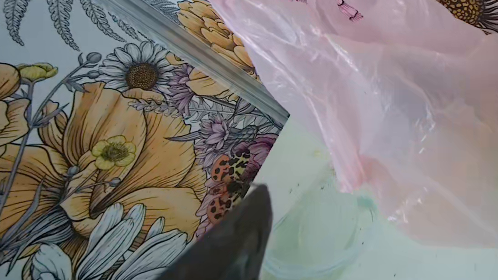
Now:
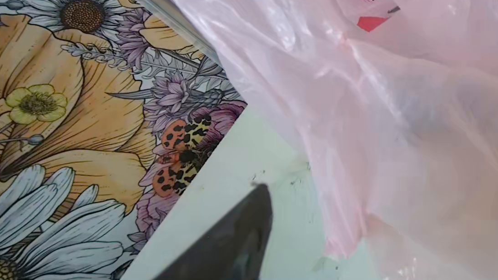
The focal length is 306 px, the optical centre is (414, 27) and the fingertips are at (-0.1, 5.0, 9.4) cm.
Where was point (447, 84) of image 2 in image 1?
[388, 52]
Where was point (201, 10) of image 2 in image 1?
[246, 30]
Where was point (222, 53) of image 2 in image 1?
[259, 54]
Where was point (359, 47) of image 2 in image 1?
[331, 37]
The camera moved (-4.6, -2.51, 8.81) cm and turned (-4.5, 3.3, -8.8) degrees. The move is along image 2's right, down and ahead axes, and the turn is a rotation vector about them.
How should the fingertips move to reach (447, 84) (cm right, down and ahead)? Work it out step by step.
Same point in image 1: (388, 52)
Lens distortion: small
With the camera's turn undone = (388, 52) rotated by (4.5, -3.3, 8.8) degrees = (369, 22)
Disparity in x = 369 − 447 = -78 px
Pixels from centre = 369 − 414 = -45 px
Depth = (focal length × move right − pixels from centre × move ahead) / disparity = (306 × (-4.6) − (-45) × 8.81) / (-78) = (-1407.6 − (-396.45)) / (-78) = -1011.15 / (-78) = 13.0 cm
Right of the camera = (x − centre x) × depth / focal length = (447 − 414) × 13.0 / 306 = 1.4 cm
Down from the camera = (y − centre y) × depth / focal length = (84 − 27) × 13.0 / 306 = 2.4 cm
Offset = (right, down, depth) − fingertips = (1.4, 2.4, 13.0) − (-0.1, 5.0, 9.4) = (1.5, -2.6, 3.6) cm
Between the fingers? no
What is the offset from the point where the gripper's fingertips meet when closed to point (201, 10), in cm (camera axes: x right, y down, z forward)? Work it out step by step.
Same point in image 1: (246, 30)
Lens distortion: small, but non-square pixels can throw off triangulation
Depth by eye ≈ 10.9 cm
Right of the camera = (x − centre x) × depth / focal length = (201 − 414) × 10.9 / 306 = -7.6 cm
Down from the camera = (y − centre y) × depth / focal length = (10 − 27) × 10.9 / 306 = -0.6 cm
Offset = (right, down, depth) − fingertips = (-7.6, -0.6, 10.9) − (-0.1, 5.0, 9.4) = (-7.5, -5.6, 1.5) cm
Between the fingers? no
